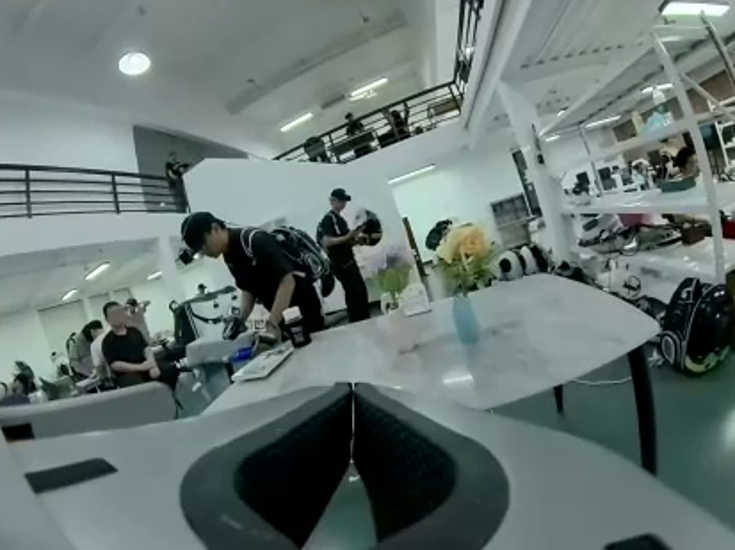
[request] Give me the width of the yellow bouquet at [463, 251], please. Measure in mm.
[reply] around 127 mm
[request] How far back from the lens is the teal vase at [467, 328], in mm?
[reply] around 640 mm
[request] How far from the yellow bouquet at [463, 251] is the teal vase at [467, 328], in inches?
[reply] around 8.1 in
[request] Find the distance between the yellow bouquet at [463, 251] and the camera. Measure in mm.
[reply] around 576 mm
